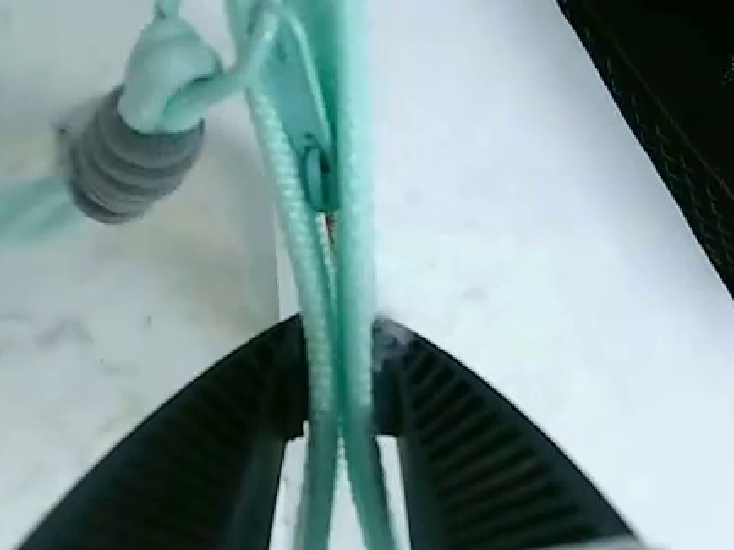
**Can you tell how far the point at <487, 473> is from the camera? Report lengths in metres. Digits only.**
0.102

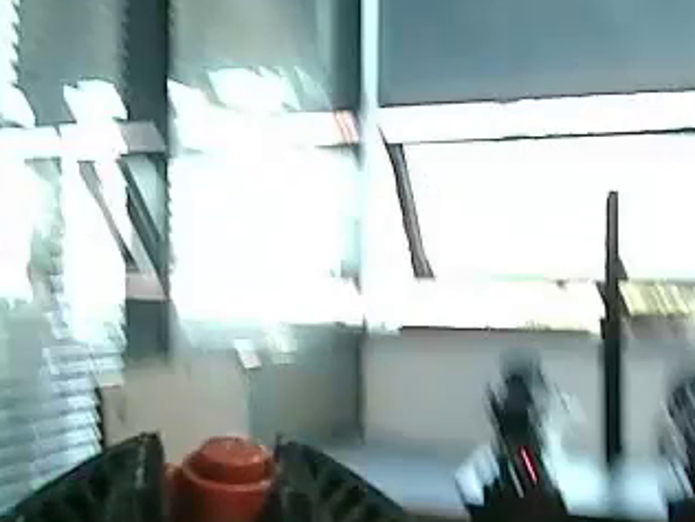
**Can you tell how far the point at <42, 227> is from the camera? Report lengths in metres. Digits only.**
1.237

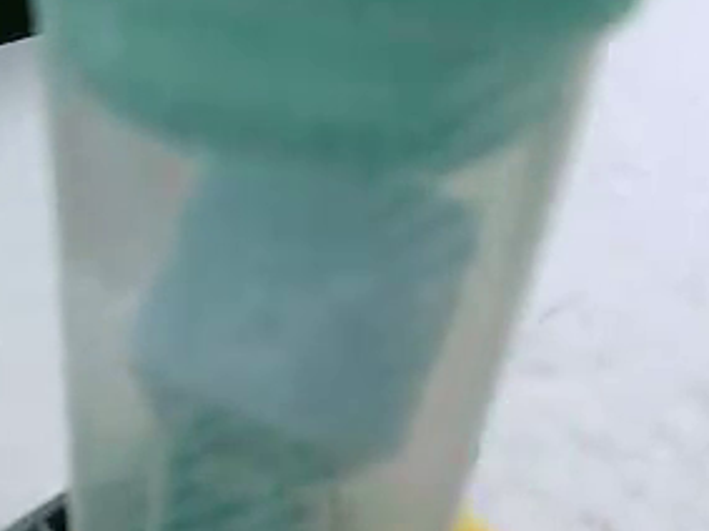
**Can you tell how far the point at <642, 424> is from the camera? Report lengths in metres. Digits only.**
0.318

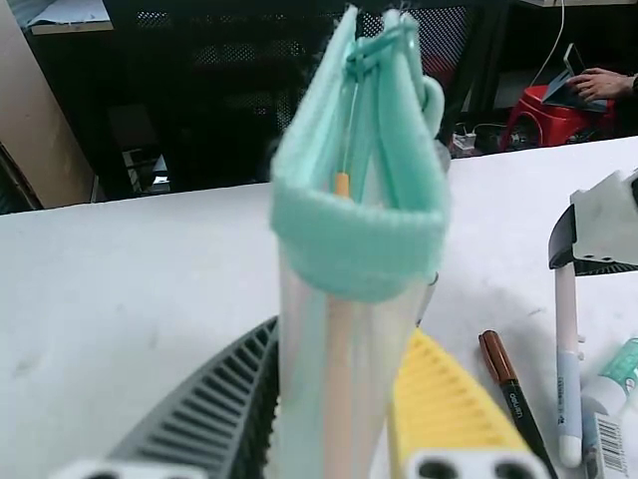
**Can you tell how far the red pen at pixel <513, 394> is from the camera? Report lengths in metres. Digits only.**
0.275

